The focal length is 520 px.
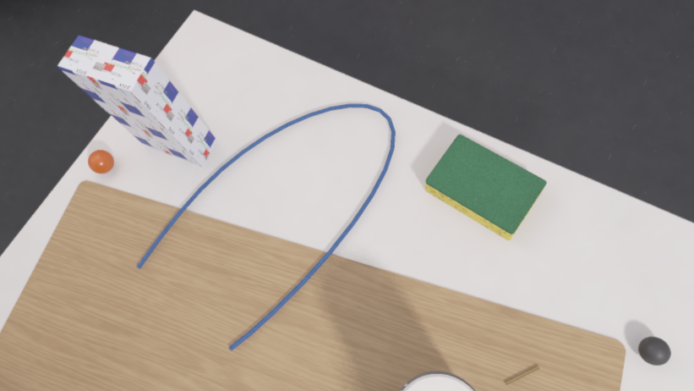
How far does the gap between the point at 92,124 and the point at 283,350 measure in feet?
4.316

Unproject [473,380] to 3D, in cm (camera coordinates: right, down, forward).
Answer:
(12.0, 17.4, 49.3)

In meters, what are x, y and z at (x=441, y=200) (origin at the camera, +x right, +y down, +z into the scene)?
(0.102, 0.005, 0.559)

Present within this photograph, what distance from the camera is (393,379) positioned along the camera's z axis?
50.2 centimetres

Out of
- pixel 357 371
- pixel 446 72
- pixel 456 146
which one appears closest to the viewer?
pixel 357 371

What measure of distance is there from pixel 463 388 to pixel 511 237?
0.657 feet

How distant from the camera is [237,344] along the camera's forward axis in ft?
1.739

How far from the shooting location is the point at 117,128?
2.155 ft

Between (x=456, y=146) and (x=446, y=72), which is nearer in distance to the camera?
(x=456, y=146)

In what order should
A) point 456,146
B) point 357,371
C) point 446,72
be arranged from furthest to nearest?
1. point 446,72
2. point 456,146
3. point 357,371

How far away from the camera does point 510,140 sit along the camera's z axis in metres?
1.361

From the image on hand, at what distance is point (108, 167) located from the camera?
24.33 inches

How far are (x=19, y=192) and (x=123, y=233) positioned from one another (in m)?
1.159

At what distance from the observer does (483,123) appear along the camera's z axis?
139.0 cm

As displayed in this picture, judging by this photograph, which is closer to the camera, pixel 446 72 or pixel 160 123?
pixel 160 123

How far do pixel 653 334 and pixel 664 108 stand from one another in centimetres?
105.7

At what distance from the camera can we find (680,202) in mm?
1246

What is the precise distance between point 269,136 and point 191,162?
0.324 feet

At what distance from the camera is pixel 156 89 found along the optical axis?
0.496 meters

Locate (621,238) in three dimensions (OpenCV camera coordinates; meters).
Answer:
(0.274, 0.043, 0.524)

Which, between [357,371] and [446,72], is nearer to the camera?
[357,371]

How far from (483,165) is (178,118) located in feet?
1.061

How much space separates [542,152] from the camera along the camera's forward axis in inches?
52.66
